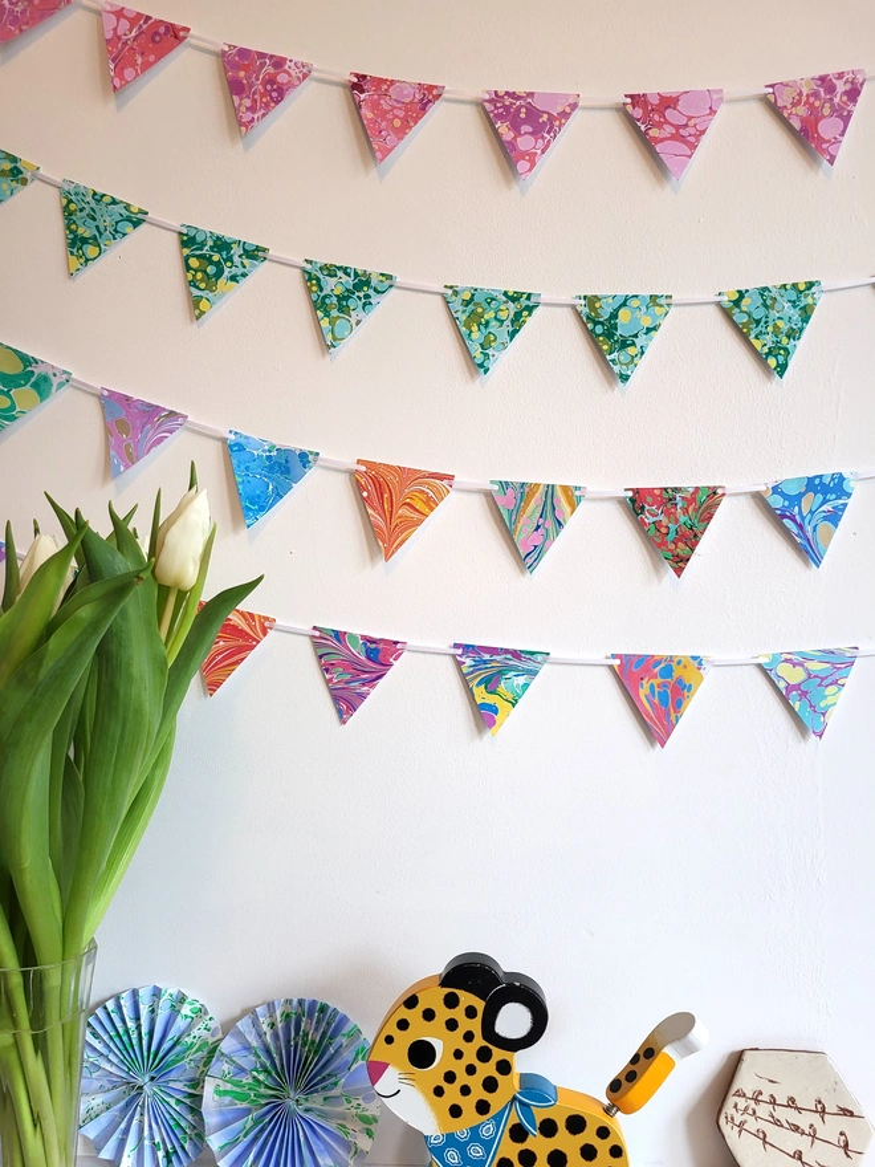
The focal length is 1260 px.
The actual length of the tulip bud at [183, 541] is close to 5.4cm.
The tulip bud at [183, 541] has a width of 2.5cm.
